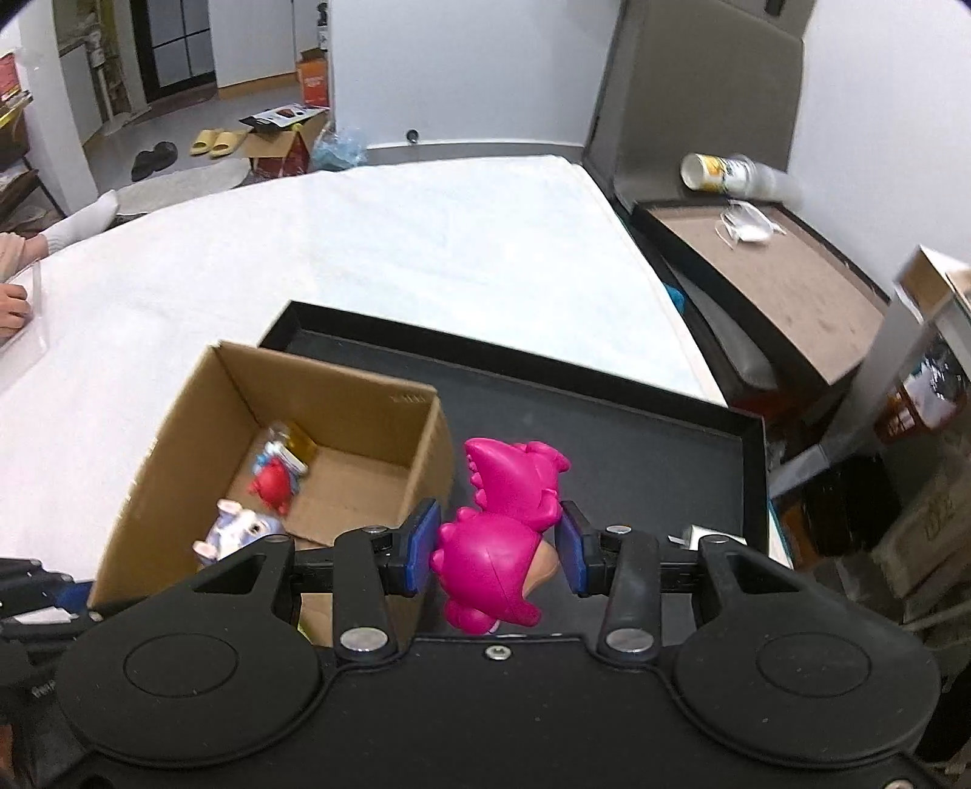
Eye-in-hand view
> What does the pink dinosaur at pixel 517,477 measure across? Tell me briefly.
I'd estimate 0.026 meters.
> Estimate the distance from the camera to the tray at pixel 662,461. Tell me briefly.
It's 0.334 meters away.
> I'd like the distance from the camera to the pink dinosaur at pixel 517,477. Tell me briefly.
About 0.125 meters from the camera.
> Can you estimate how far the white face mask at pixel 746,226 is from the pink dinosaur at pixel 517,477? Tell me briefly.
Around 0.675 meters, point to point.
